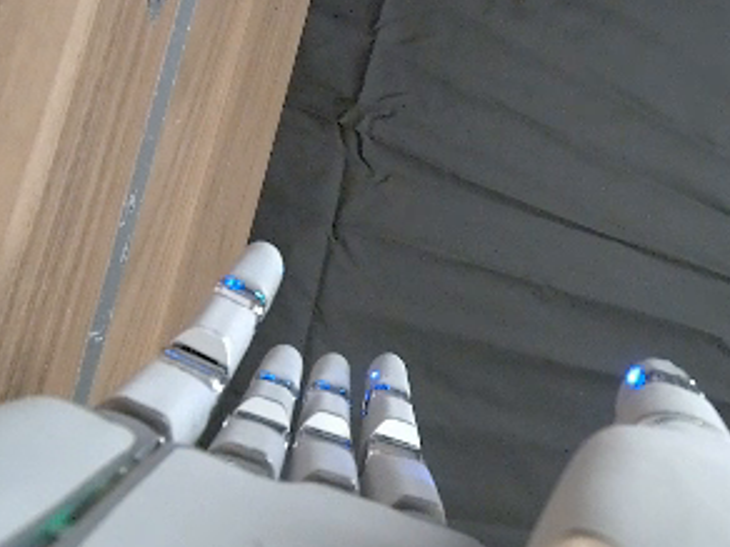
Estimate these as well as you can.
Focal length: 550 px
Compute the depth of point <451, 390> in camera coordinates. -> 25.9 in
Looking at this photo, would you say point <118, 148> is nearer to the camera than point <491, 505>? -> Yes
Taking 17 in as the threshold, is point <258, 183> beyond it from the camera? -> Yes
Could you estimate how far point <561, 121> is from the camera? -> 29.2 in
